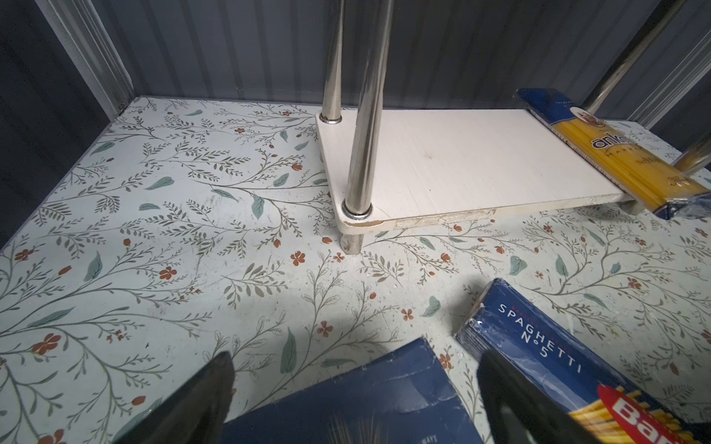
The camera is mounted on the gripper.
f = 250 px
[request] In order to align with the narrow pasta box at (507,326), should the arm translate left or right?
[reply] Right, no doubt.
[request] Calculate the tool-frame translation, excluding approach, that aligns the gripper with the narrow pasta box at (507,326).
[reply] It's 13.3cm to the right and 8.3cm down in the gripper's frame.
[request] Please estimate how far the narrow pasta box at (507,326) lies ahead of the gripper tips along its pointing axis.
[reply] It's 9.2cm.
